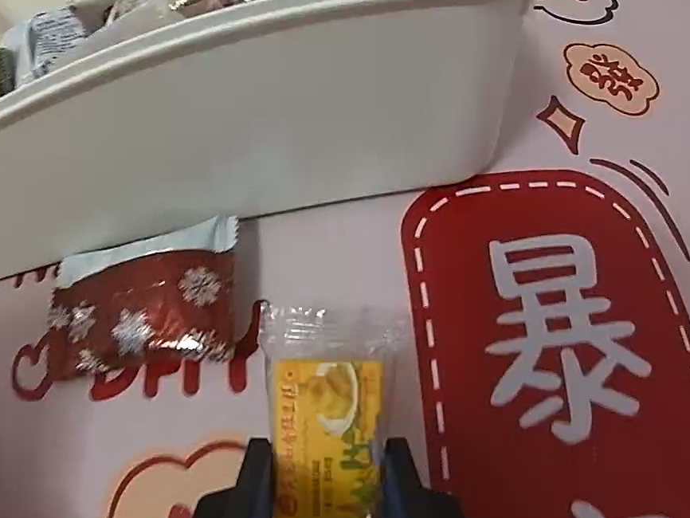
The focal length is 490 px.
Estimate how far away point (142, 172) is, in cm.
14.3
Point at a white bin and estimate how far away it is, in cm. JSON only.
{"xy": [357, 88], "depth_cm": 12.0}
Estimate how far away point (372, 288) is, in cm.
15.9
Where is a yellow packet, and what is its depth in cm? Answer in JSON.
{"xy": [326, 404], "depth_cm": 11.5}
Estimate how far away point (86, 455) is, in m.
0.154
